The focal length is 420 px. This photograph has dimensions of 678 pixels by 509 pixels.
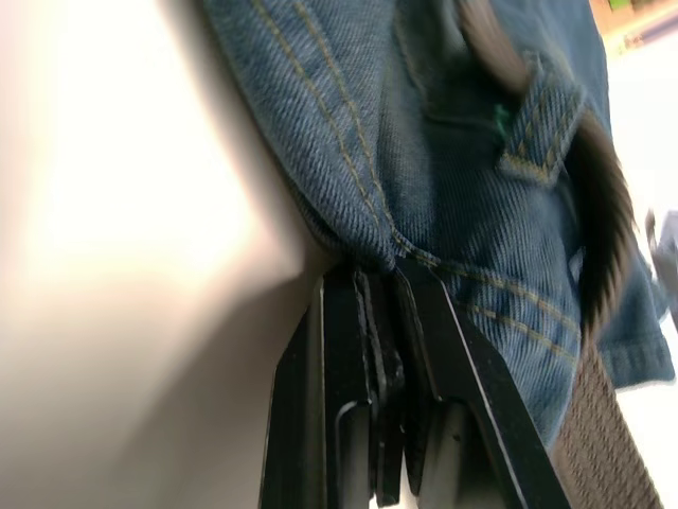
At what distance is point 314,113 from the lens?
7.6cm

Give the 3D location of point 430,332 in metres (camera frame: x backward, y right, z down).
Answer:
(-0.065, 0.014, 0.013)

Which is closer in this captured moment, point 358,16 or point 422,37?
point 358,16

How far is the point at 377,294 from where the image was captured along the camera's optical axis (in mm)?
78

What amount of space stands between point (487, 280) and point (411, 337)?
34mm

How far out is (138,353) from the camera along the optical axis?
0.224 feet

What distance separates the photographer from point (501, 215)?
9.4 cm

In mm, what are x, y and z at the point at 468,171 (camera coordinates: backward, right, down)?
(-100, 32, -19)

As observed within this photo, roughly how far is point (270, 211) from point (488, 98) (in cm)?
6.4

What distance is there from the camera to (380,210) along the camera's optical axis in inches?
3.55

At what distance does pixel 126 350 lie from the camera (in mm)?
67

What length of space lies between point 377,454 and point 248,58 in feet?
0.23

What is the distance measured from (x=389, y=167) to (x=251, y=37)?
0.139 feet

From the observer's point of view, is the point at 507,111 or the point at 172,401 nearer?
the point at 172,401

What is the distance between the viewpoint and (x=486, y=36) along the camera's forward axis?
0.336 feet

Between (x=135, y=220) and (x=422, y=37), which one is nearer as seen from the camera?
(x=135, y=220)

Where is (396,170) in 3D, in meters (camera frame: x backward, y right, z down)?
(-0.099, 0.014, -0.020)

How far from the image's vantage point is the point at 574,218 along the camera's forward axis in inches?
4.09

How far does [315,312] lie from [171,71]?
0.05 meters

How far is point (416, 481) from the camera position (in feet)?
0.21
